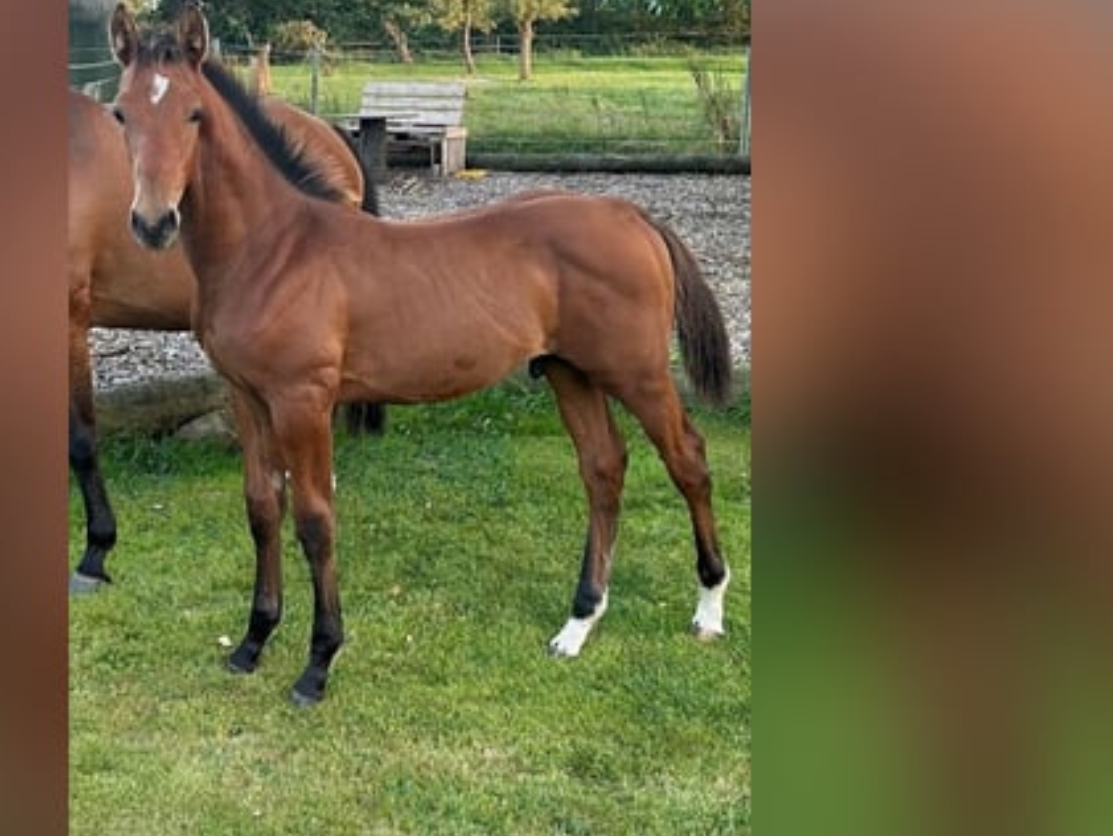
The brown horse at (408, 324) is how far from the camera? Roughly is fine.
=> 3.3 m
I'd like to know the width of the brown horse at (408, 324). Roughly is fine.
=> 1.7 m
